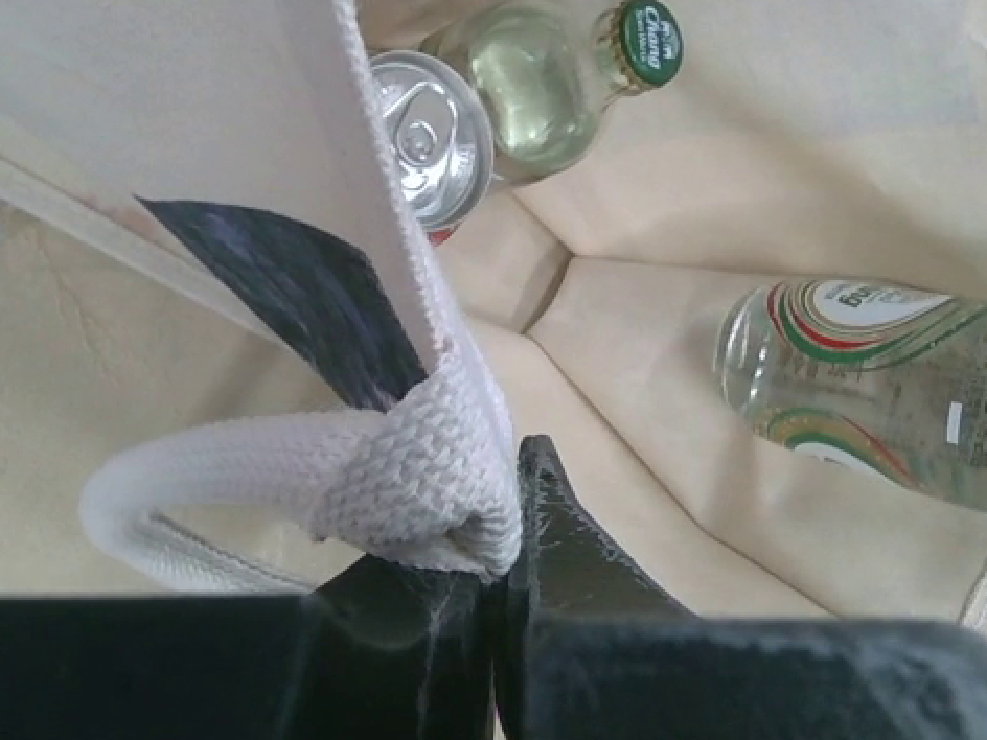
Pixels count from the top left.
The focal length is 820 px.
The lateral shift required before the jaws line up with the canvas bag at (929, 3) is 0.120 meters right.
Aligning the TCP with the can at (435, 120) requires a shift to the left.
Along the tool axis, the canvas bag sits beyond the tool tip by 0.151 meters.
